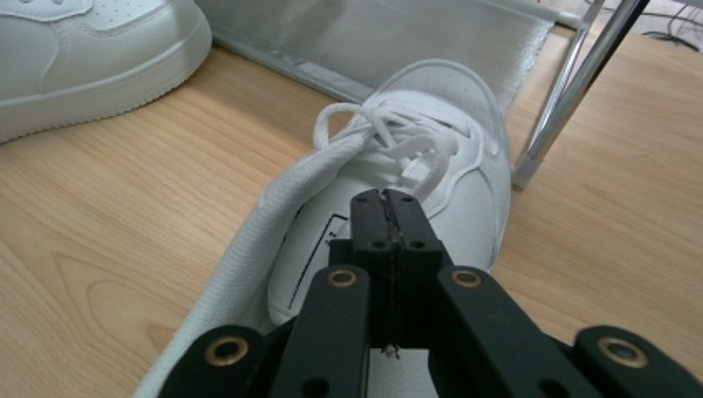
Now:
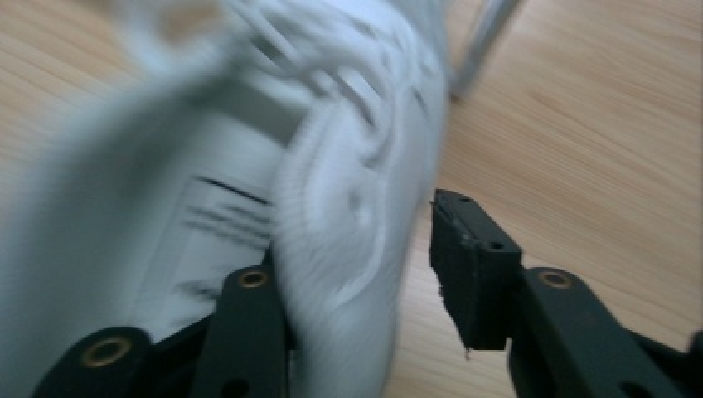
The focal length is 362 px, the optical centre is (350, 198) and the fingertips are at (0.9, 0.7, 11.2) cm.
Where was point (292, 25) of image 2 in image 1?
[397, 126]
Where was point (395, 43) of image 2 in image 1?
[467, 135]
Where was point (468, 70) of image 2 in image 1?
[530, 166]
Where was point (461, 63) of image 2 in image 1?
[523, 160]
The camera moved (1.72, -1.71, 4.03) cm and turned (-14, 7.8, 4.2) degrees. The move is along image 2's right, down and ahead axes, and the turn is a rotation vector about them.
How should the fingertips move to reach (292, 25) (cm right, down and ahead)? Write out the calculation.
Match in image 1: (397, 126)
Lens distortion: small
Corrected for the turn = (397, 126) rotated by (14, -7.8, -4.2) degrees = (340, 26)
Disparity in x = 340 - 292 = 48 px
Pixels from centre = 340 - 350 = -10 px
Depth = (focal length * move right - pixels from centre * move ahead) / disparity = (362 * 1.72 - (-10) * 4.03) / 48 = (622.64 - (-40.3)) / 48 = 662.94 / 48 = 13.8 cm
Right of the camera = (x - centre x) * depth / focal length = (292 - 350) * 13.8 / 362 = -2.2 cm
Down from the camera = (y - centre y) * depth / focal length = (25 - 198) * 13.8 / 362 = -6.6 cm
From the fingertips = (right, down, depth) - fingertips = (-2.2, -6.6, 13.8) - (0.9, 0.7, 11.2) = (-3.1, -7.3, 2.6) cm
Between the fingers? no
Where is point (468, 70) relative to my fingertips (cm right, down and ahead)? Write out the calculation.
Match in image 1: (530, 166)
Lens distortion: small
Corrected for the turn = (530, 166) rotated by (14, -7.8, -4.2) degrees = (474, 66)
Disparity in x = 474 - 468 = 6 px, too small to triangulate
Estimated depth ≈ 19.6 cm
Right of the camera = (x - centre x) * depth / focal length = (468 - 350) * 19.6 / 362 = 6.4 cm
Down from the camera = (y - centre y) * depth / focal length = (70 - 198) * 19.6 / 362 = -6.9 cm
From the fingertips = (right, down, depth) - fingertips = (6.4, -6.9, 19.6) - (0.9, 0.7, 11.2) = (5.5, -7.6, 8.4) cm
Between the fingers? no
